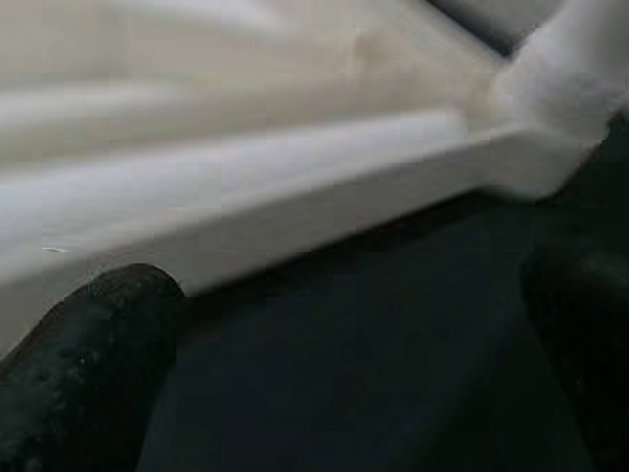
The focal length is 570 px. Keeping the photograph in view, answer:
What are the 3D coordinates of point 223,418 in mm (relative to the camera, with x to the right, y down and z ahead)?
(-27, 53, 167)

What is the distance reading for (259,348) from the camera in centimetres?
18.8

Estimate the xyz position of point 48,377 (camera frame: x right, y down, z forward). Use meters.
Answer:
(-0.030, 0.016, 0.064)

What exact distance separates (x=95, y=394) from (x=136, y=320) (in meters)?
0.015

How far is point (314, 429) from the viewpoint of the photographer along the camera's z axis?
6.74 inches

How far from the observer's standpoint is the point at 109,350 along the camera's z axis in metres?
0.073

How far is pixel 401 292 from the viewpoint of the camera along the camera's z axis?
221mm

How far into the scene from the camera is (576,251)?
0.291ft

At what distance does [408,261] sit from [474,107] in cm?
9.0

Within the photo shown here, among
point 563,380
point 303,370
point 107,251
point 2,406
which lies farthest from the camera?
point 303,370

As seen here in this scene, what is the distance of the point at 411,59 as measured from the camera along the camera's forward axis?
0.289 m

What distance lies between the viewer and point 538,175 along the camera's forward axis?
278mm

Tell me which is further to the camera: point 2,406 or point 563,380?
point 563,380

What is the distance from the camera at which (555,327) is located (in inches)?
3.55

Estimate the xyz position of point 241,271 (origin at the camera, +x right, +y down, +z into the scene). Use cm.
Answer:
(-2.5, 1.2, 19.6)

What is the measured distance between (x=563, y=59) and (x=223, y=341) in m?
0.184

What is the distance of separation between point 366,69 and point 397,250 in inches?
3.44

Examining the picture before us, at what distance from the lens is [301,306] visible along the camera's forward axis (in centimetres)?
20.4

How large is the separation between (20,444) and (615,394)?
72mm

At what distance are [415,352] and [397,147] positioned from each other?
0.261 feet

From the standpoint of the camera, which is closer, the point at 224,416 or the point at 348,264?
the point at 224,416

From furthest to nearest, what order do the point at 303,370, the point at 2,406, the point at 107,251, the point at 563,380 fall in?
the point at 303,370, the point at 107,251, the point at 563,380, the point at 2,406

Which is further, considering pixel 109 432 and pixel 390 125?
pixel 390 125
